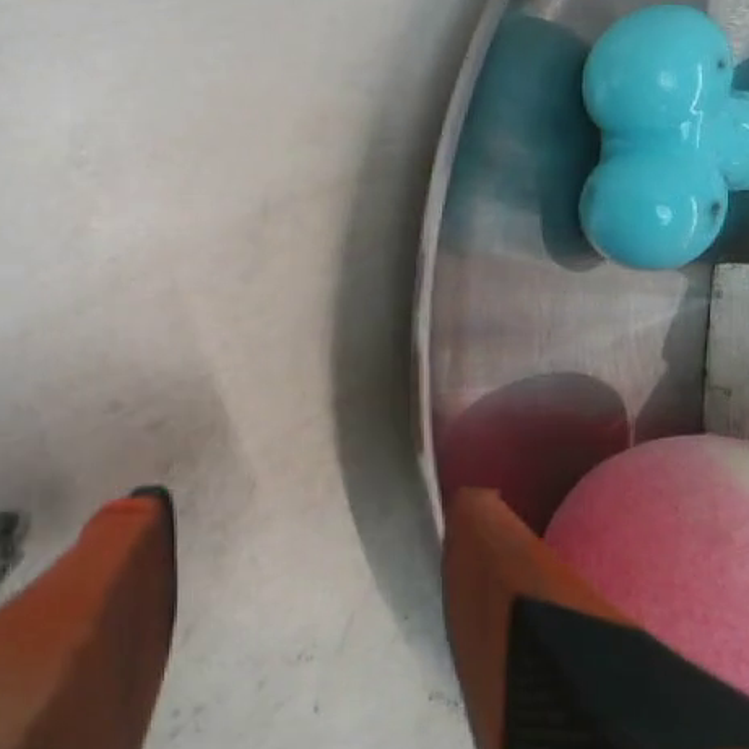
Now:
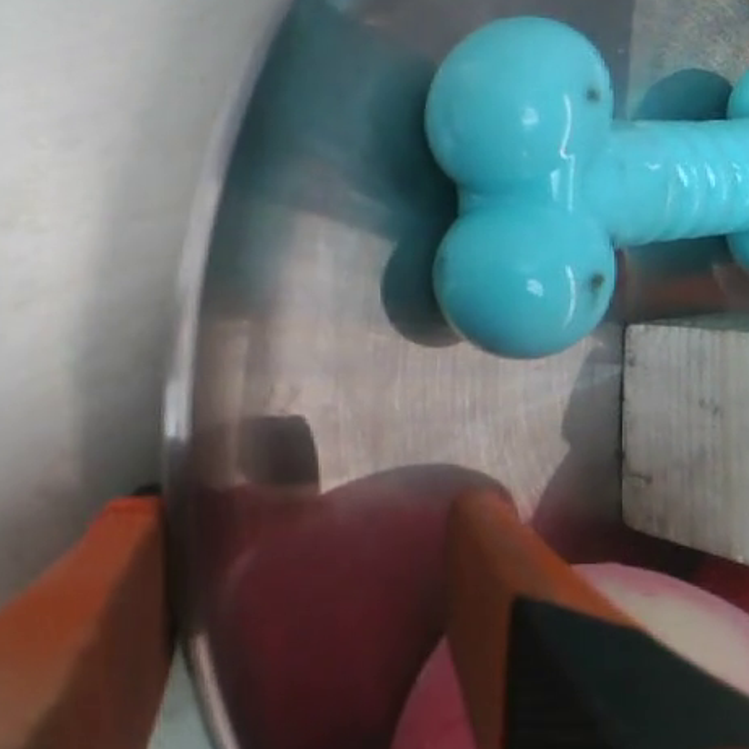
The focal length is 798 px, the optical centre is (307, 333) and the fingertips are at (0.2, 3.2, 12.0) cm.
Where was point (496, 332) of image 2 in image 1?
[631, 248]
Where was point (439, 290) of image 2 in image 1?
[586, 217]
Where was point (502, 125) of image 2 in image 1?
[647, 86]
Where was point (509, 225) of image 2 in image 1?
[647, 163]
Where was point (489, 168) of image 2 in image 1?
[634, 118]
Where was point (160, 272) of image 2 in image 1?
[393, 184]
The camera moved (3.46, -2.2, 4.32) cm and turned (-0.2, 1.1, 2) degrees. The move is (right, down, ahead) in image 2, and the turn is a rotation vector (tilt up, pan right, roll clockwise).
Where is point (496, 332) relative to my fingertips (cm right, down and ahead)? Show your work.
Match in image 1: (631, 248)
Lens distortion: small
With the camera's turn undone = (631, 248) rotated by (0.2, -1.1, -2) degrees = (610, 235)
Disparity in x = 610 - 496 = 114 px
Pixels from centre = 610 - 307 = 303 px
Depth = (focal length * move right - pixels from centre * move ahead) / disparity = (798 * 3.46 - 303 * 4.32) / 114 = (2761.08 - 1308.96) / 114 = 1452.12 / 114 = 12.7 cm
Right of the camera = (x - centre x) * depth / focal length = (496 - 307) * 12.7 / 798 = 3.0 cm
Down from the camera = (y - centre y) * depth / focal length = (332 - 333) * 12.7 / 798 = 0.0 cm
From the fingertips = (right, down, depth) - fingertips = (3.0, 0.0, 12.7) - (0.2, 3.2, 12.0) = (2.8, -3.2, 0.7) cm
Between the fingers? no
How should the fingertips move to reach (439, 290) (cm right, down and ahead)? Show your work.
Match in image 1: (586, 217)
Lens distortion: small
With the camera's turn undone = (586, 217) rotated by (0.2, -1.1, -2) degrees = (565, 206)
Disparity in x = 565 - 439 = 126 px
Pixels from centre = 565 - 307 = 258 px
Depth = (focal length * move right - pixels from centre * move ahead) / disparity = (798 * 3.46 - 258 * 4.32) / 126 = (2761.08 - 1114.56) / 126 = 1646.52 / 126 = 13.1 cm
Right of the camera = (x - centre x) * depth / focal length = (439 - 307) * 13.1 / 798 = 2.2 cm
Down from the camera = (y - centre y) * depth / focal length = (290 - 333) * 13.1 / 798 = -0.7 cm
From the fingertips = (right, down, depth) - fingertips = (2.2, -0.7, 13.1) - (0.2, 3.2, 12.0) = (2.0, -3.9, 1.1) cm
Between the fingers? no
